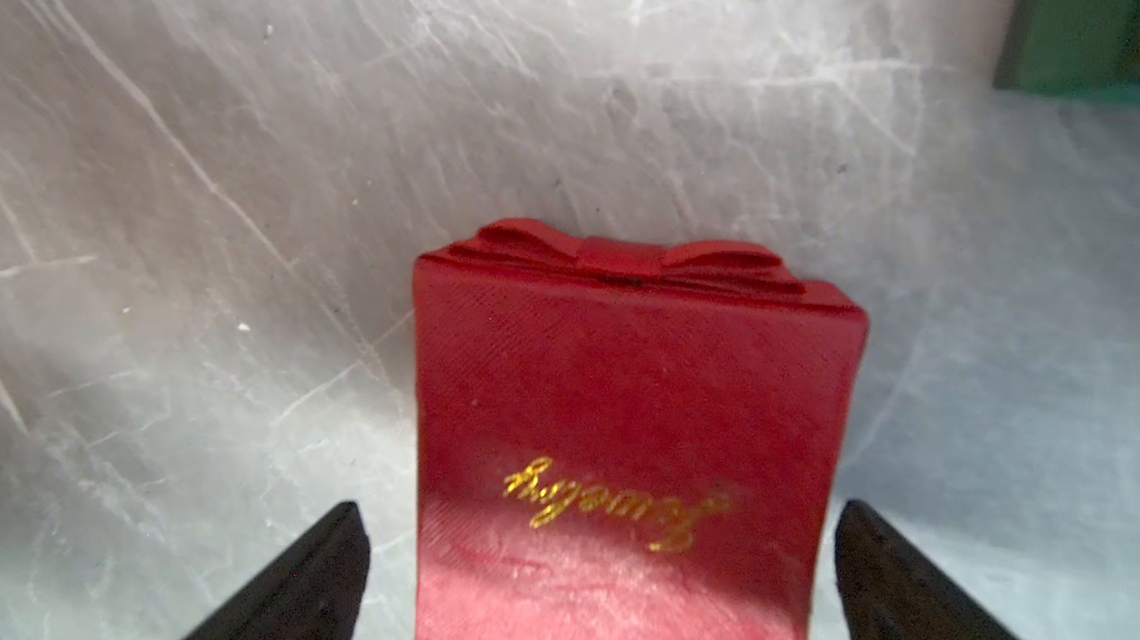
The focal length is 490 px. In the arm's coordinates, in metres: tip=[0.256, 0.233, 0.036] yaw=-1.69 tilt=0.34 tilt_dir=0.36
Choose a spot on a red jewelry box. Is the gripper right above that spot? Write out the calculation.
Red jewelry box: pixel (636, 382)
Where the gripper would land: (603, 521)
Gap right in the picture ≈ 0.006 m
Gap up in the picture ≈ 0.028 m
Picture right, in the arm's axes = (cos(yaw), sin(yaw)) = (cos(-1.69), sin(-1.69)) = (-0.119, -0.993)
Picture up, in the arm's axes = (-sin(yaw), cos(yaw)) = (0.993, -0.119)
Move = gap right × picture right + gap up × picture up = 0.006 × (-0.119, -0.993) + 0.028 × (0.993, -0.119) = (0.027, -0.009) m
New position = tip + move = (0.256, 0.233) + (0.027, -0.009) = (0.283, 0.224) m
Distance to move = √(0.027² + (-0.009)²) = 0.028 m
Lined up (within 0.02 m)? 0.028 ≥ 0.02, so no
